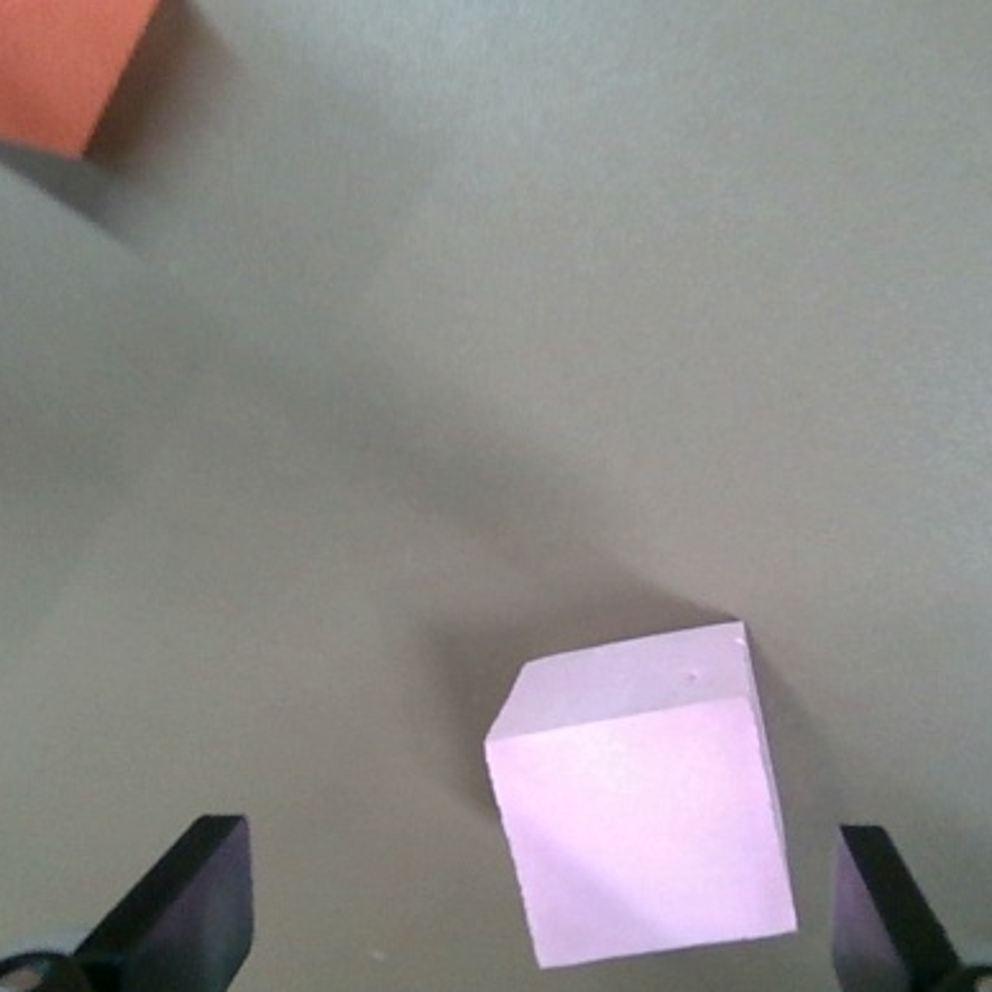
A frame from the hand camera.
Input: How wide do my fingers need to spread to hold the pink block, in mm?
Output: 64
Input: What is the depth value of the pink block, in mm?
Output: 226
